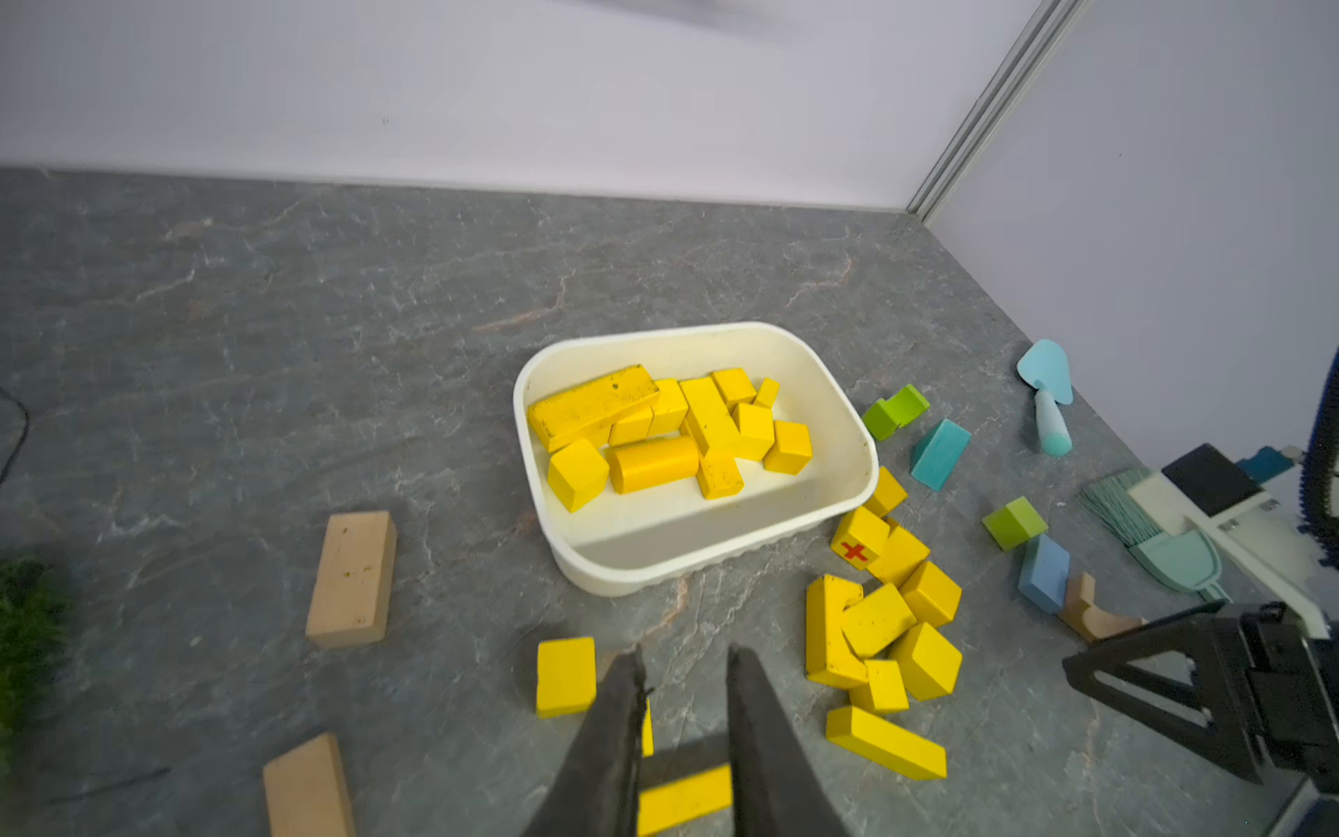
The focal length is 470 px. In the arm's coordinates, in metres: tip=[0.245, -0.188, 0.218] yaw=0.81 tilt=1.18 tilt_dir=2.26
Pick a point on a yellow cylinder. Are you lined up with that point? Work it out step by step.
Yellow cylinder: pixel (653, 463)
Going straight down, the gripper lands at: (562, 773)
Offset right in the picture: about 0.034 m
Offset up in the picture: about 0.164 m
Picture right, in the arm's axes = (cos(yaw), sin(yaw)) = (cos(0.81), sin(0.81)) = (0.689, 0.724)
Picture up, in the arm's axes = (-sin(yaw), cos(yaw)) = (-0.724, 0.689)
Move = offset right * picture right + offset up * picture up = 0.034 * (0.689, 0.724) + 0.164 * (-0.724, 0.689) = (-0.095, 0.138) m
Target = tip + move = (0.245, -0.188) + (-0.095, 0.138) = (0.150, -0.050) m
Length of the move = sqrt((-0.095)^2 + 0.138^2) = 0.168 m
Lined up (within 0.02 m)? 0.168 >= 0.02, so no
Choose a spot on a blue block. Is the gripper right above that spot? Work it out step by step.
Blue block: pixel (936, 451)
Going straight down, the gripper lands at: (562, 773)
Offset right in the picture: about 0.300 m
Offset up in the picture: about 0.226 m
Picture right, in the arm's axes = (cos(yaw), sin(yaw)) = (cos(0.81), sin(0.81)) = (0.689, 0.724)
Picture up, in the arm's axes = (-sin(yaw), cos(yaw)) = (-0.724, 0.689)
Move = offset right * picture right + offset up * picture up = 0.300 * (0.689, 0.724) + 0.226 * (-0.724, 0.689) = (0.043, 0.373) m
Target = tip + move = (0.245, -0.188) + (0.043, 0.373) = (0.288, 0.185) m
Length of the move = sqrt(0.043^2 + 0.373^2) = 0.375 m
Lined up (within 0.02 m)? 0.375 >= 0.02, so no
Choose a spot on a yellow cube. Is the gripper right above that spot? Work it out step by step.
Yellow cube: pixel (927, 658)
Going straight down, the gripper lands at: (562, 773)
Offset right in the picture: about 0.222 m
Offset up in the picture: about 0.058 m
Picture right, in the arm's axes = (cos(yaw), sin(yaw)) = (cos(0.81), sin(0.81)) = (0.689, 0.724)
Picture up, in the arm's axes = (-sin(yaw), cos(yaw)) = (-0.724, 0.689)
Move = offset right * picture right + offset up * picture up = 0.222 * (0.689, 0.724) + 0.058 * (-0.724, 0.689) = (0.111, 0.201) m
Target = tip + move = (0.245, -0.188) + (0.111, 0.201) = (0.356, 0.013) m
Length of the move = sqrt(0.111^2 + 0.201^2) = 0.230 m
Lined up (within 0.02 m)? 0.230 >= 0.02, so no
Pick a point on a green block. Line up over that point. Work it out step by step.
Green block: pixel (1015, 524)
Going straight down, the gripper lands at: (562, 773)
Offset right in the picture: about 0.353 m
Offset up in the picture: about 0.165 m
Picture right, in the arm's axes = (cos(yaw), sin(yaw)) = (cos(0.81), sin(0.81)) = (0.689, 0.724)
Picture up, in the arm's axes = (-sin(yaw), cos(yaw)) = (-0.724, 0.689)
Move = offset right * picture right + offset up * picture up = 0.353 * (0.689, 0.724) + 0.165 * (-0.724, 0.689) = (0.124, 0.369) m
Target = tip + move = (0.245, -0.188) + (0.124, 0.369) = (0.369, 0.181) m
Length of the move = sqrt(0.124^2 + 0.369^2) = 0.389 m
Lined up before moving (within 0.02 m)? 0.389 >= 0.02, so no
